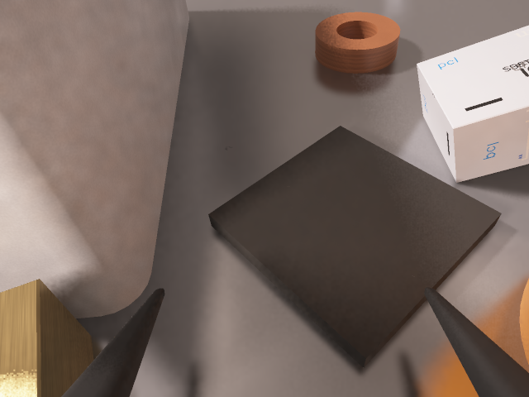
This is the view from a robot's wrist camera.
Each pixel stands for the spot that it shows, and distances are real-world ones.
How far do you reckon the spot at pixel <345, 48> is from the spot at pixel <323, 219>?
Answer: 15.7cm
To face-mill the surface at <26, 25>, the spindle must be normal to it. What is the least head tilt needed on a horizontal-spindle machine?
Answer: 0 degrees
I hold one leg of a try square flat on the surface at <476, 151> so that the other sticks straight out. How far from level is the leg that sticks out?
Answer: 0 degrees
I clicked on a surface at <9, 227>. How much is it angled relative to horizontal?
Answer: 90 degrees
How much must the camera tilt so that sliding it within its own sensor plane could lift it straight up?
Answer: 47 degrees
